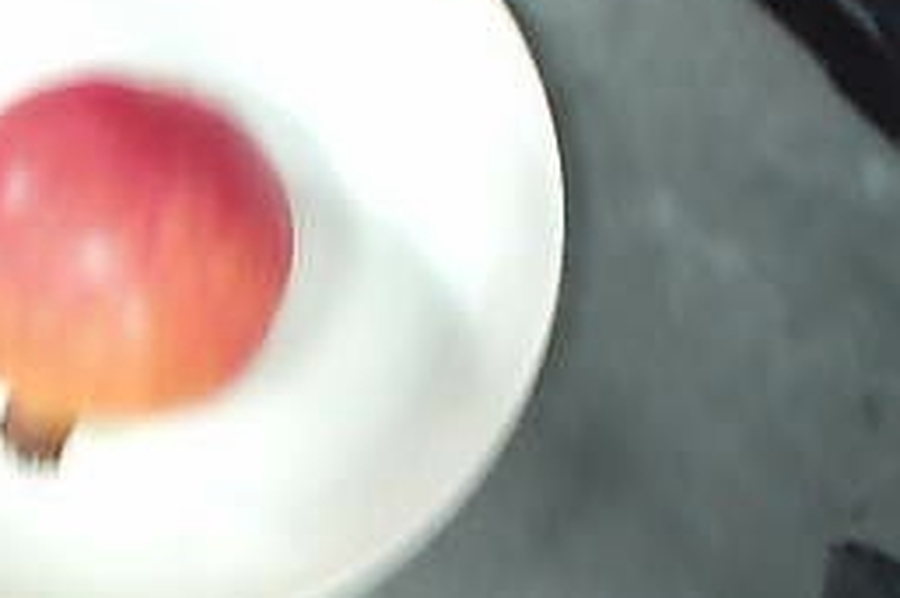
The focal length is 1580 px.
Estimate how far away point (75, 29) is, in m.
0.40
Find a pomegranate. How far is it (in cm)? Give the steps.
Position in the image: (113, 253)
Edge pixels: (47, 87), (169, 414)
Span in the image = √((169 - 47)² + (414 - 87)²) = 349 px
Real span ≈ 7.2 cm
Distance = focal length × real span / span in the image = 1580 × 7.2 / 349 = 32.6 cm
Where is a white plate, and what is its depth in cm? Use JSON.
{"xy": [418, 57], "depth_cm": 38.3}
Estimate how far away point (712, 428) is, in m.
0.37
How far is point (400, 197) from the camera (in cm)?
38.4
